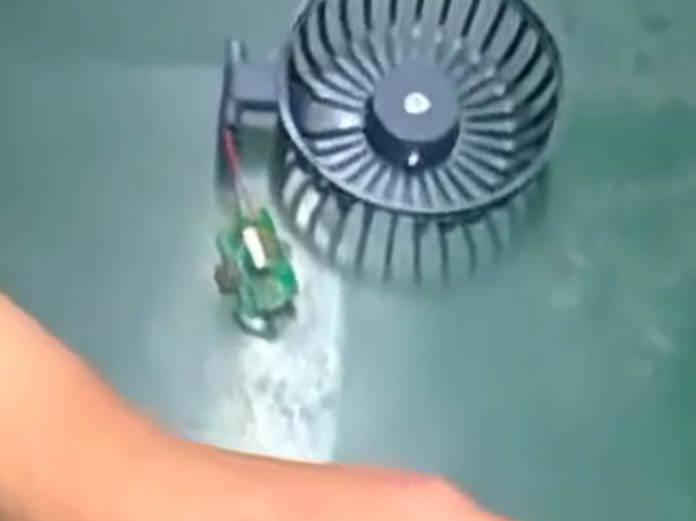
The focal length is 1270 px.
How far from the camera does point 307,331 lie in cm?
39.3

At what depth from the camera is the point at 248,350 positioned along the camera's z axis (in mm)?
388

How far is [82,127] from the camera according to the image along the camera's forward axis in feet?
1.363

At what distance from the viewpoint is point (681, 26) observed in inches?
17.07

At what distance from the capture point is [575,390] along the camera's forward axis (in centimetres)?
39.9

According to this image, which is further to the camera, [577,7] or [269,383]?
[577,7]

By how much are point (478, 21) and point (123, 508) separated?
0.208 m

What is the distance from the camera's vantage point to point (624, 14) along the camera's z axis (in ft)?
1.428

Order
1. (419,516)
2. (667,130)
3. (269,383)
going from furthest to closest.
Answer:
(667,130), (269,383), (419,516)

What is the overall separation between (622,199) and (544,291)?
0.142ft

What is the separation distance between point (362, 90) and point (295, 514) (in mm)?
171

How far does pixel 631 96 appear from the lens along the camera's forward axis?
1.415ft

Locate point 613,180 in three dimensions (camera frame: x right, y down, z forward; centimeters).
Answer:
(8.6, -2.6, 41.8)

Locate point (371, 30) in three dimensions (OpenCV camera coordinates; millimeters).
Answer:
(8, -77, 424)

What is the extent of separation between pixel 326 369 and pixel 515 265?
0.069 metres

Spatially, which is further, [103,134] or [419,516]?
[103,134]

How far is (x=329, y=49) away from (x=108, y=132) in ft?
0.259

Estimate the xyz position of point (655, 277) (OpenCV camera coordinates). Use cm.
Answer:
(9.7, 0.5, 40.8)

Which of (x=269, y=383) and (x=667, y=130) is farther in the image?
(x=667, y=130)

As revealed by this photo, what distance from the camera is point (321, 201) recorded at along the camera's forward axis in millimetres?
405

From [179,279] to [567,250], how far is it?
0.122 m

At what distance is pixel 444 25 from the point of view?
42.4cm

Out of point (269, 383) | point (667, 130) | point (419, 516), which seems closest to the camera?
point (419, 516)
